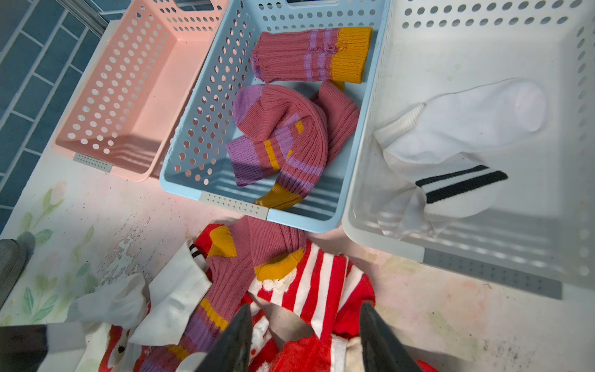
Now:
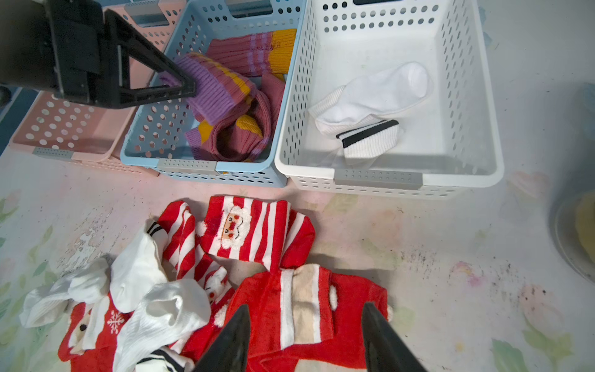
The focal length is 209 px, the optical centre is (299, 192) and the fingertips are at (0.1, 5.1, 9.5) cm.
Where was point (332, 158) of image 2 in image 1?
[404, 205]
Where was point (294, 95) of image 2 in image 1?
[367, 125]
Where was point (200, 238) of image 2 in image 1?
[240, 272]
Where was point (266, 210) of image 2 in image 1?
[317, 257]
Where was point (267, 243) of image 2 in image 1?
[317, 302]
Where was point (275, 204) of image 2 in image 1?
[331, 259]
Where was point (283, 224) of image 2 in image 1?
[340, 286]
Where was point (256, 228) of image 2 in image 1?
[304, 275]
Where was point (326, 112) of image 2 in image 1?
[398, 142]
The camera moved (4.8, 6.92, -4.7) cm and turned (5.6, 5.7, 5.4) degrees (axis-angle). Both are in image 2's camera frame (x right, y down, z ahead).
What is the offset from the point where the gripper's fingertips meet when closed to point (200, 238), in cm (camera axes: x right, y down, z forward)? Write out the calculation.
Same point in image 1: (240, 272)
Lens distortion: small
Without the rotation = (240, 272) rotated by (-5.6, -5.7, -5.4) degrees = (223, 306)
Shift in y = 306 - 238 = 68 px
Pixels from centre = 306 - 192 = 114 px
Depth = (focal length * move down - pixels from centre * move ahead) / shift = (209 * 6.92 - 114 * (-4.7)) / 68 = (1446.28 - (-535.8)) / 68 = 1982.08 / 68 = 29.1 cm
Right of the camera ≈ -13.9 cm
Down from the camera ≈ 6.0 cm
Offset = (right, down, depth) - fingertips = (-13.9, 6.0, 29.1) - (0.1, 5.1, 9.5) = (-14.0, 0.9, 19.6) cm
Between the fingers? no
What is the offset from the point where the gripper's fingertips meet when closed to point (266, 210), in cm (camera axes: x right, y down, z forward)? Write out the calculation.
Same point in image 1: (317, 257)
Lens distortion: small
Without the rotation = (317, 257) rotated by (-5.6, -5.7, -5.4) degrees = (304, 279)
Shift in y = 279 - 210 = 69 px
Pixels from centre = 279 - 192 = 87 px
Depth = (focal length * move down - pixels from centre * move ahead) / shift = (209 * 6.92 - 87 * (-4.7)) / 69 = (1446.28 - (-408.9)) / 69 = 1855.18 / 69 = 26.9 cm
Right of the camera ≈ -4.3 cm
Down from the camera ≈ 2.1 cm
Offset = (right, down, depth) - fingertips = (-4.3, 2.1, 26.9) - (0.1, 5.1, 9.5) = (-4.4, -3.0, 17.4) cm
Between the fingers? no
